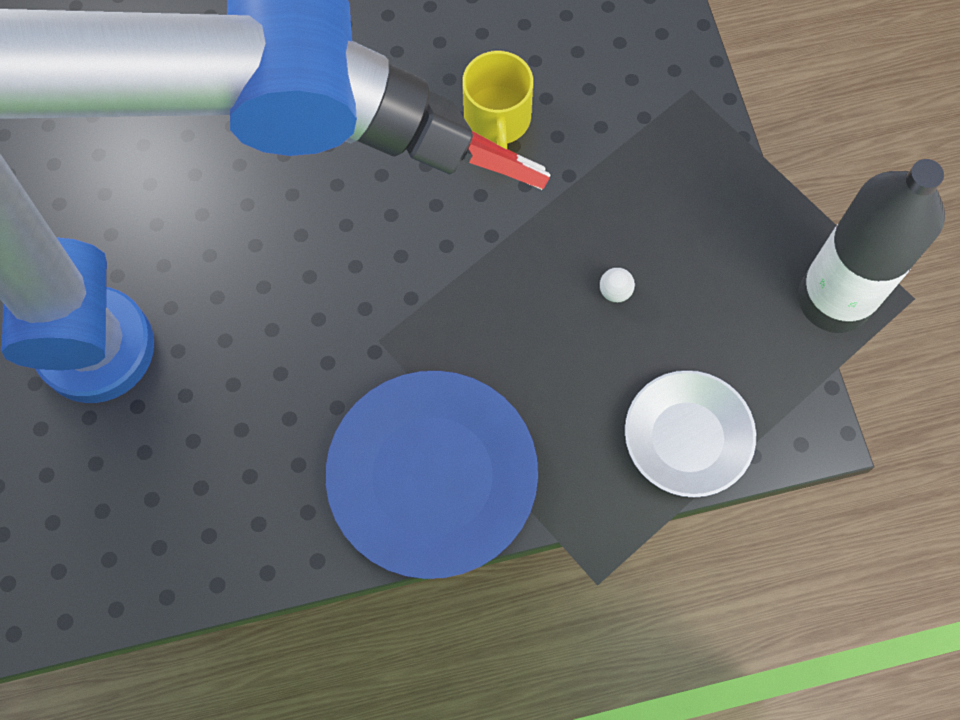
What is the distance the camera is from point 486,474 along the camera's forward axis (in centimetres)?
132.4

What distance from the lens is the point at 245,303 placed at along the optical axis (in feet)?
4.584

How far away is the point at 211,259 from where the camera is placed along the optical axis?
1416 millimetres

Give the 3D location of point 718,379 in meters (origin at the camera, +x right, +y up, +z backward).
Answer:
(0.269, -0.022, -1.338)

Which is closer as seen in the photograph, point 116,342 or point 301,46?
point 301,46

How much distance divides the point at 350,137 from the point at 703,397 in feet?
1.833

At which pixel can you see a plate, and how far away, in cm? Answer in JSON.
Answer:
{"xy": [690, 433], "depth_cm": 133.7}

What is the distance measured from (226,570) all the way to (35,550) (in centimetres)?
21.3

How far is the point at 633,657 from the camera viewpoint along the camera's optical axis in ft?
7.024

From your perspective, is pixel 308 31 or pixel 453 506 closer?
pixel 308 31

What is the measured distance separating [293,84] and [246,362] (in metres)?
0.528

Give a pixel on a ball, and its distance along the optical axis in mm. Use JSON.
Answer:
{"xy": [617, 285], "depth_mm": 1359}

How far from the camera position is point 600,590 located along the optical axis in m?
2.180

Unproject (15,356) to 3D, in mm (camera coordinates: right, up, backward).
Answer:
(-480, 4, -1226)

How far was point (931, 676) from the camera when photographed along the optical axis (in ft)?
6.974

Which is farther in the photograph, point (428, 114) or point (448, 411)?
point (448, 411)

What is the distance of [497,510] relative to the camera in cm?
130.5

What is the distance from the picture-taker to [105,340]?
125.4 cm

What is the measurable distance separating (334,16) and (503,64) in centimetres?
51.3
